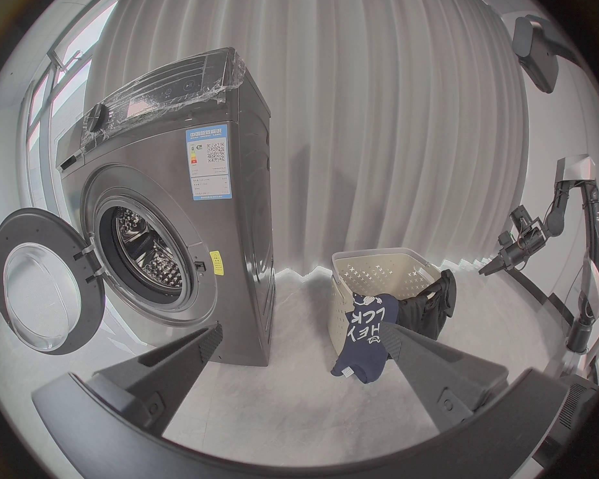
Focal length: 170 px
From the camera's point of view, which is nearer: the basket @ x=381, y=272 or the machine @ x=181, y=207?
the machine

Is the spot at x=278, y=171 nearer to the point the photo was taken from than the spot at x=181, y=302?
No

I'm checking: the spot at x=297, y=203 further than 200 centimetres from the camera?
No

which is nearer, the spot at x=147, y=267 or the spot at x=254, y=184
The nearer one is the spot at x=254, y=184.

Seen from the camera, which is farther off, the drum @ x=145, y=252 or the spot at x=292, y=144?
The spot at x=292, y=144 is further away.

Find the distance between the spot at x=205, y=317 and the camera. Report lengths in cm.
Around 37.4 centimetres.

